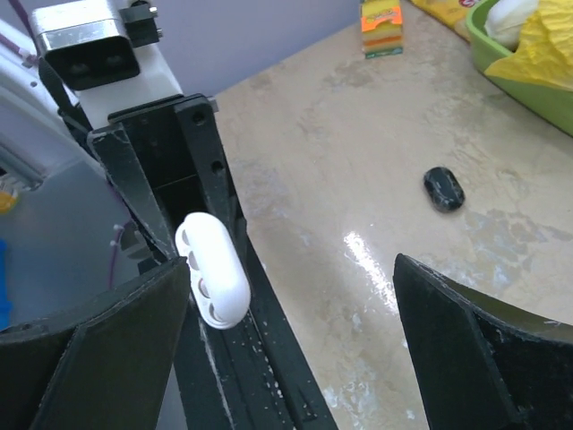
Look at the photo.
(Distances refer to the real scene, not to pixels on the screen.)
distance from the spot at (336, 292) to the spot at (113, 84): 32.8 cm
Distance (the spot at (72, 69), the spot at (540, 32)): 44.1 cm
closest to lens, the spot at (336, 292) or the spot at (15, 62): The spot at (15, 62)
